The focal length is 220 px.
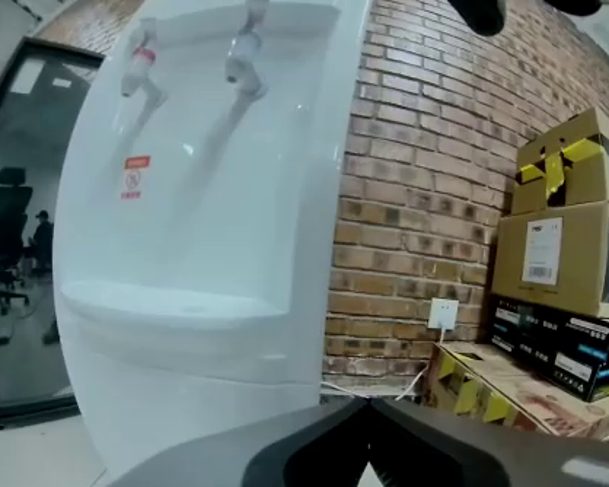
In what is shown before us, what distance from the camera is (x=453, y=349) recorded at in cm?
41.8

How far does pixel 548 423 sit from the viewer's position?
110 mm

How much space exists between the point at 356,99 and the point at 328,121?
538 mm

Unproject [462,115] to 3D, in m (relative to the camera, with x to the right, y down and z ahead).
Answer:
(0.451, -0.425, 0.540)

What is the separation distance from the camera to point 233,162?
0.197 m

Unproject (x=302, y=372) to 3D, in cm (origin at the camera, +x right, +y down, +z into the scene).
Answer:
(-0.6, 9.8, 15.1)

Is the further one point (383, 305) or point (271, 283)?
point (383, 305)

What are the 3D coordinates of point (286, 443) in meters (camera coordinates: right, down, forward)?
(-0.010, 0.064, 0.055)

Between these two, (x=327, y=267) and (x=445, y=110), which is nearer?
(x=327, y=267)

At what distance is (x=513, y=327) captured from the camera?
0.369 metres

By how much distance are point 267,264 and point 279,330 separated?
56 millimetres

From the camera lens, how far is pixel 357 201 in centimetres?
56.1

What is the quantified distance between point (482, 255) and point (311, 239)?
61.2cm

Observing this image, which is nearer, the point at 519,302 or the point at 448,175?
the point at 519,302

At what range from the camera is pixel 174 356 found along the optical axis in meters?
0.152

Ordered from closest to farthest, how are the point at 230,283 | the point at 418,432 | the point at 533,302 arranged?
1. the point at 418,432
2. the point at 230,283
3. the point at 533,302

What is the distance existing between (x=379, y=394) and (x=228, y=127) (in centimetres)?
66.6

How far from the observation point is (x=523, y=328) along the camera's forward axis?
1.089ft

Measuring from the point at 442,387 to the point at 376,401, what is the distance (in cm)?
49.3

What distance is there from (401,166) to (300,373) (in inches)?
22.43

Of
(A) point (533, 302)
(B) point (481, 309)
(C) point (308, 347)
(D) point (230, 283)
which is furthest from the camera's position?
(B) point (481, 309)

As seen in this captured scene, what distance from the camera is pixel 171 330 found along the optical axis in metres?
0.144

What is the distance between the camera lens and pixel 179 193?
20.0 centimetres
